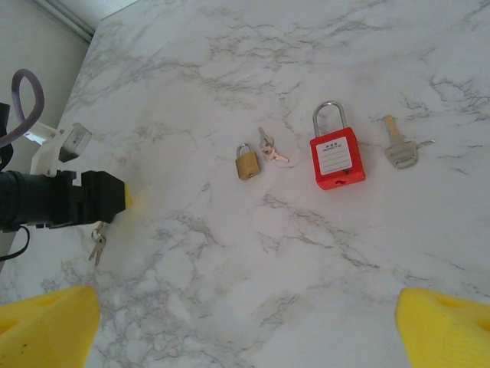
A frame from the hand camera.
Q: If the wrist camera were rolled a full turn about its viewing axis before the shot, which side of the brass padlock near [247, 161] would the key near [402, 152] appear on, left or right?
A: right
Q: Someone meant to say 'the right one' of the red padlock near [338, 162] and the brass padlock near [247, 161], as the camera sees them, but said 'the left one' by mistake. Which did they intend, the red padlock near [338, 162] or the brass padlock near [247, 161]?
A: the red padlock
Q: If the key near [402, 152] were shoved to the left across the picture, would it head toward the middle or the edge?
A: the middle
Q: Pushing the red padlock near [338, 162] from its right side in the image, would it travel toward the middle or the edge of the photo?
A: the middle
